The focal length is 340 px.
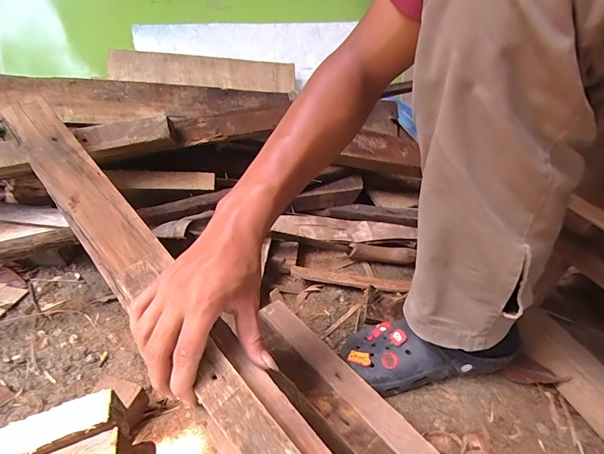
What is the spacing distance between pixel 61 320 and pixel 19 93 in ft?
1.64

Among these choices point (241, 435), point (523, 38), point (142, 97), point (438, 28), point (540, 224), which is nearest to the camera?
point (523, 38)

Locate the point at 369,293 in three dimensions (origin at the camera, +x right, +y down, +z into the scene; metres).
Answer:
(0.116, 0.114, 0.590)

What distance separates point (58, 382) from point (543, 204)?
615 mm

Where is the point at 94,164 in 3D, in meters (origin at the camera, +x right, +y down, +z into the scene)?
(-0.268, -0.081, 0.444)

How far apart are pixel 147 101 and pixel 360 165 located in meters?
0.50

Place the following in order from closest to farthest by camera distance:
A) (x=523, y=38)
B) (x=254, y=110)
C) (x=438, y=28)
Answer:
1. (x=523, y=38)
2. (x=438, y=28)
3. (x=254, y=110)

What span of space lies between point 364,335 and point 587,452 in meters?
0.30

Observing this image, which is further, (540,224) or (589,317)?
(589,317)

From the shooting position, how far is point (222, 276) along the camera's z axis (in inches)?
11.16

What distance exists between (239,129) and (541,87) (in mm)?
523

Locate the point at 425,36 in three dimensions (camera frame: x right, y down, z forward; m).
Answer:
(0.087, -0.134, 0.241)

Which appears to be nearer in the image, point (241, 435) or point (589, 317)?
point (241, 435)

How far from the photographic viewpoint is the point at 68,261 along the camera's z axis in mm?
639

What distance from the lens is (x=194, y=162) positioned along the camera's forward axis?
2.359 feet

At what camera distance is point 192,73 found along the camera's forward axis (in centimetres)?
78.9

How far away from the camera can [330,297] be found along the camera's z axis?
0.62 metres

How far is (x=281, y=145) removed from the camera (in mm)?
351

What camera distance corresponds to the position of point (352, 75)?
0.36 metres

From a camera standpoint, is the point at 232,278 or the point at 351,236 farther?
the point at 351,236

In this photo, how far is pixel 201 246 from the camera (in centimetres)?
30.5

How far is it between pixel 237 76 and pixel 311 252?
0.47 metres

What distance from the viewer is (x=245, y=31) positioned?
2.877ft
